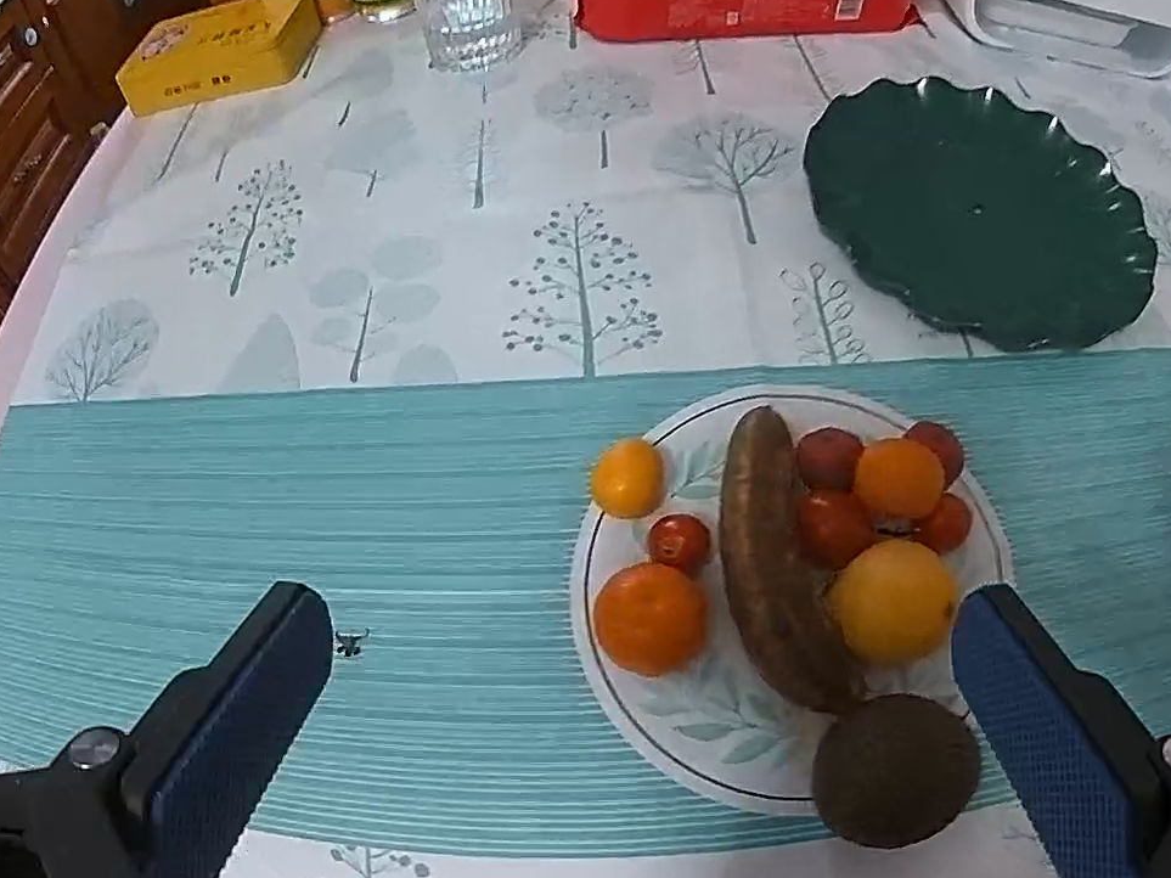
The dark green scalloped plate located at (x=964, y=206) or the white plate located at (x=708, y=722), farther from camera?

The dark green scalloped plate

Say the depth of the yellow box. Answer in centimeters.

52.3 cm

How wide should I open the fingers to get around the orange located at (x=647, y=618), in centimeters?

4.4 cm

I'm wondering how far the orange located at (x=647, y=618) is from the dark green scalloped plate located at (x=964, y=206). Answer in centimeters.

33.0 cm

